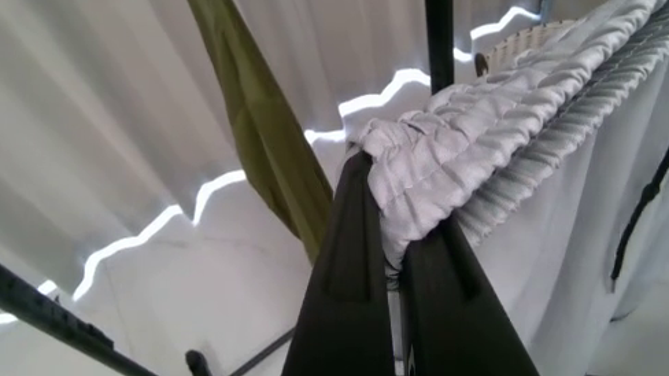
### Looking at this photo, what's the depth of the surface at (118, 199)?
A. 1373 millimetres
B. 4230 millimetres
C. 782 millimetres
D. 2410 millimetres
A.

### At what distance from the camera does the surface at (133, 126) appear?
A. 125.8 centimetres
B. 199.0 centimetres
A.

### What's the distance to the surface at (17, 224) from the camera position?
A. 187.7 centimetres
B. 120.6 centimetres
B.

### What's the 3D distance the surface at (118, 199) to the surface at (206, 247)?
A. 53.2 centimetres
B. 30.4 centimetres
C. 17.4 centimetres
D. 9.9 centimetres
B.

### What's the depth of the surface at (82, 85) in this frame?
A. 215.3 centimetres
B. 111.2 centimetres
B.

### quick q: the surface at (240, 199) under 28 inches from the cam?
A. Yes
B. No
B.

